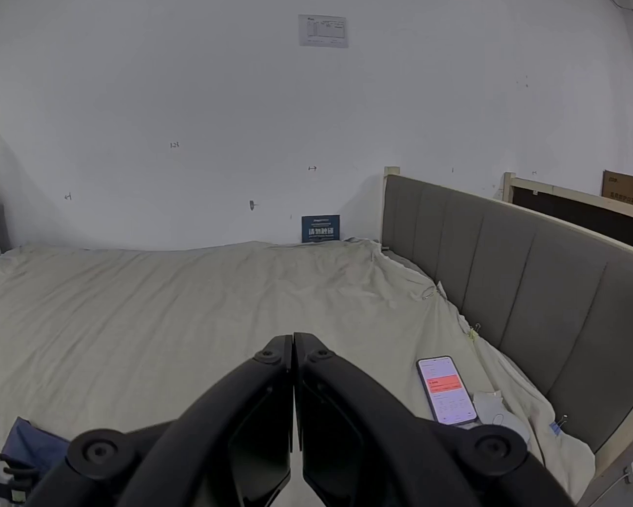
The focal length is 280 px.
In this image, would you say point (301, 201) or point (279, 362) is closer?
point (279, 362)

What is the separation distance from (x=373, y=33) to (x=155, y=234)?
4.566 ft

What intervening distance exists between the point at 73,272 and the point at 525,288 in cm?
138.2

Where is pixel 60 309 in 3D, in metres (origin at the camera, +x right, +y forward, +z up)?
(-0.743, 0.576, -0.197)

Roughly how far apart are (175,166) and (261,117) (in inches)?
17.14

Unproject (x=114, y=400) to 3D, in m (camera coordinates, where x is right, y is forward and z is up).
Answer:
(-0.364, 0.381, -0.290)

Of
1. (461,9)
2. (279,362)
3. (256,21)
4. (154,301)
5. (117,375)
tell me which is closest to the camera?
(279,362)

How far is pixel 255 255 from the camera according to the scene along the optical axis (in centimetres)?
107.1

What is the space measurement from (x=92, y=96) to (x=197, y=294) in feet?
3.519

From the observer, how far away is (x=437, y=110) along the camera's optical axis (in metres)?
1.160

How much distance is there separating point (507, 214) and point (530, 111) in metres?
1.439

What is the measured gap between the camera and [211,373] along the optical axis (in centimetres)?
49.5

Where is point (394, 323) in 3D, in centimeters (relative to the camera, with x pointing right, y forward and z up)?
(18.7, 64.4, -17.0)

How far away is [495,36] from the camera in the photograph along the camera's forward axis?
1.041 meters

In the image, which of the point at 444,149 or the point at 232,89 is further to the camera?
the point at 444,149

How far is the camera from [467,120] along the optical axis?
1.201 metres

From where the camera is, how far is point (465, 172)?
51.20 inches

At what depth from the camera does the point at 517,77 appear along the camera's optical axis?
1.147m

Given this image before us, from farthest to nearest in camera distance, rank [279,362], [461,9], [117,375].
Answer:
1. [461,9]
2. [117,375]
3. [279,362]

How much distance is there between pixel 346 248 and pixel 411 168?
52.2 centimetres

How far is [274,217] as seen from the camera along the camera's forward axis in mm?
1218

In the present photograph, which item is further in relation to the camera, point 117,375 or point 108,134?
point 108,134

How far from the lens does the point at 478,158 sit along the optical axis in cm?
128.5
